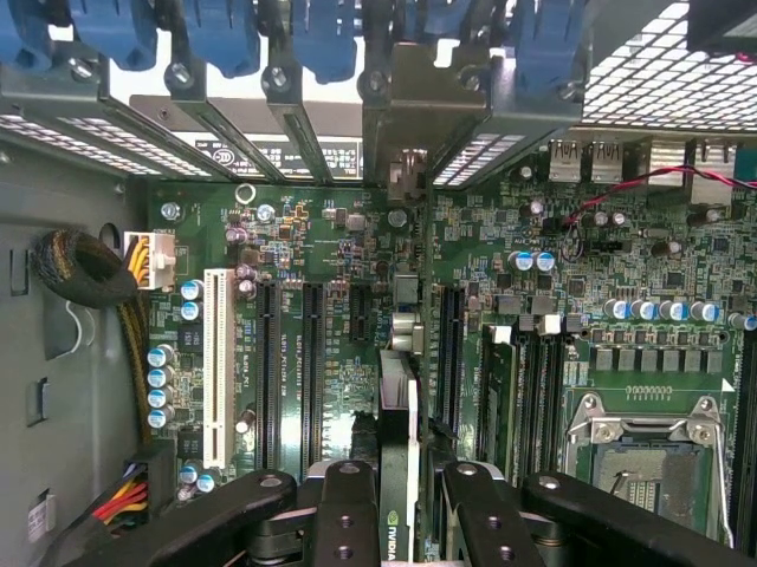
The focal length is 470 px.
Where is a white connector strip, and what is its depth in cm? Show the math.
Pixel: (219, 280)
Endpoints: (219, 269), (219, 467)
Span in pixels = 467 - 269 = 198 px
Physical span ≈ 8.5 cm
Distance = focal length * physical span / span in pixels = 470 * 8.5 / 198 = 20.2 cm
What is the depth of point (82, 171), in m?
0.17
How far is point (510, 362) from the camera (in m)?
0.19
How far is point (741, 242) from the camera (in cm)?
21.3
